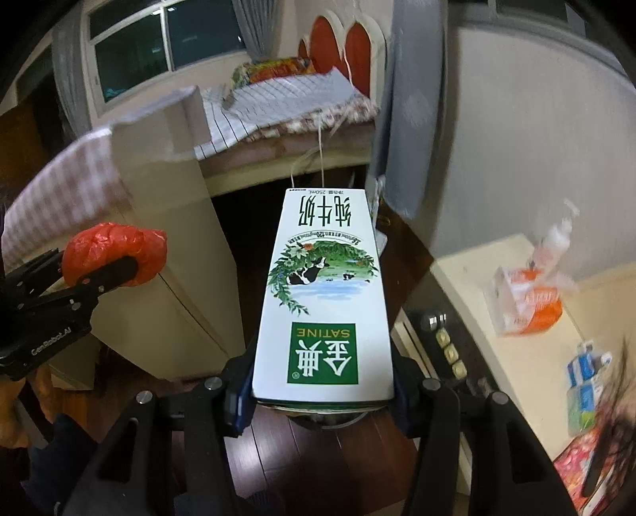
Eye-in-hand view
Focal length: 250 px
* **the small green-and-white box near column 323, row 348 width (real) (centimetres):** 5.0
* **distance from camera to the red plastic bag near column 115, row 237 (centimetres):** 12.2
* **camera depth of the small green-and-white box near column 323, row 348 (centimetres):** 8.7
